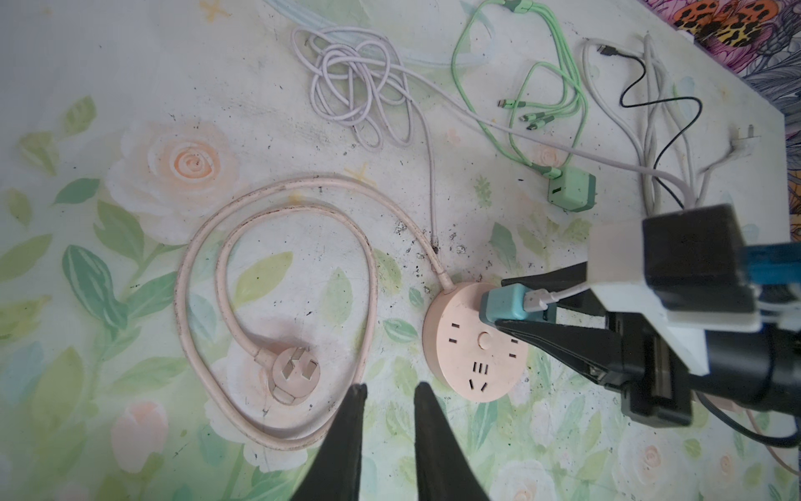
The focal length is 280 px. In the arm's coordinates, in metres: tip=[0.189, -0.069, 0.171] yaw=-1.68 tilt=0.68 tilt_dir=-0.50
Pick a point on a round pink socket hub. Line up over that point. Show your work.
Round pink socket hub: at (474, 347)
Going straight down, the gripper lands at: (331, 332)
Error right in the picture ~ 0.125 m
Error up in the picture ~ -0.013 m
Picture right, in the arm's axes = (cos(yaw), sin(yaw)) = (cos(-1.68), sin(-1.68)) = (-0.109, -0.994)
Picture up, in the arm's axes = (-sin(yaw), cos(yaw)) = (0.994, -0.109)
Move = error right * picture right + error up * picture up = 0.125 * (-0.109, -0.994) + (-0.013) * (0.994, -0.109) = (-0.027, -0.123) m
Goal = tip + move = (0.189, -0.069) + (-0.027, -0.123) = (0.162, -0.192) m
Length of the move = sqrt((-0.027)**2 + (-0.123)**2) = 0.126 m
Lined up to begin with (within 0.02 m)? 0.126 >= 0.02, so no
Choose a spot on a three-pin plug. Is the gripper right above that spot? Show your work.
Three-pin plug: at (293, 372)
Going straight down, the gripper lands at: (331, 332)
Error right in the picture ~ -0.031 m
Error up in the picture ~ -0.022 m
Picture right, in the arm's axes = (cos(yaw), sin(yaw)) = (cos(-1.68), sin(-1.68)) = (-0.109, -0.994)
Picture up, in the arm's axes = (-sin(yaw), cos(yaw)) = (0.994, -0.109)
Move = error right * picture right + error up * picture up = -0.031 * (-0.109, -0.994) + (-0.022) * (0.994, -0.109) = (-0.018, 0.033) m
Goal = tip + move = (0.189, -0.069) + (-0.018, 0.033) = (0.171, -0.036) m
Length of the move = sqrt((-0.018)**2 + 0.033**2) = 0.038 m
Lined up (within 0.02 m)? 0.038 >= 0.02, so no
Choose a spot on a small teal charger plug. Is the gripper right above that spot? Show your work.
Small teal charger plug: at (503, 307)
Going straight down, the gripper lands at: (331, 332)
Error right in the picture ~ 0.120 m
Error up in the picture ~ 0.022 m
Picture right, in the arm's axes = (cos(yaw), sin(yaw)) = (cos(-1.68), sin(-1.68)) = (-0.109, -0.994)
Picture up, in the arm's axes = (-sin(yaw), cos(yaw)) = (0.994, -0.109)
Move = error right * picture right + error up * picture up = 0.120 * (-0.109, -0.994) + 0.022 * (0.994, -0.109) = (0.009, -0.122) m
Goal = tip + move = (0.189, -0.069) + (0.009, -0.122) = (0.198, -0.191) m
Length of the move = sqrt(0.009**2 + (-0.122)**2) = 0.122 m
Lined up (within 0.02 m)? 0.122 >= 0.02, so no
